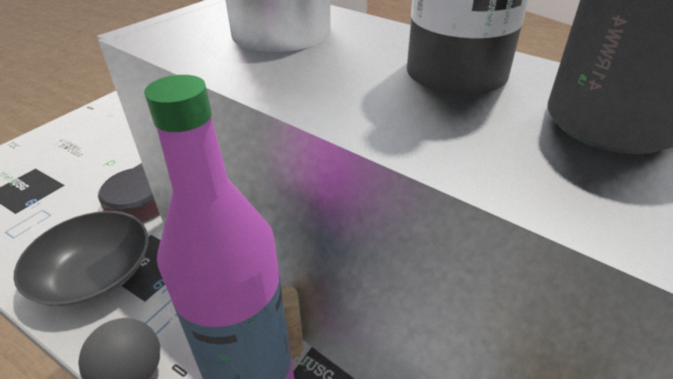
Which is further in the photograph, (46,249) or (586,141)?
(46,249)

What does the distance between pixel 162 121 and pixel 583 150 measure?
0.232 m

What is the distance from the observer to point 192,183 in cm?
24.9

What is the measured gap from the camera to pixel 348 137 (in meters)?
0.277

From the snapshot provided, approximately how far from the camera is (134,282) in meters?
0.515

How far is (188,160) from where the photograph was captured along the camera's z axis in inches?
9.44

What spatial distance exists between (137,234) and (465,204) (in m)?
0.438

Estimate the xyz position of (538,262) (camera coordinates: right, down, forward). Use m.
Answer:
(0.098, 0.035, 0.221)

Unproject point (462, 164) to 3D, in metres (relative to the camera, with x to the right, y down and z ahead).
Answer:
(0.070, -0.014, 0.254)

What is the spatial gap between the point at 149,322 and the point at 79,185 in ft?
0.937

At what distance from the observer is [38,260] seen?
1.691ft

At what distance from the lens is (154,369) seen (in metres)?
0.405

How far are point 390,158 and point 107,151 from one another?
0.602 meters

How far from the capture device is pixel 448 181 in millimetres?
243

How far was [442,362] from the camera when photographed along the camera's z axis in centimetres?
31.9

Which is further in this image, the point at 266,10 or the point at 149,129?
the point at 149,129

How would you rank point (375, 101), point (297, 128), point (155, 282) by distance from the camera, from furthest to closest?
point (155, 282) → point (375, 101) → point (297, 128)
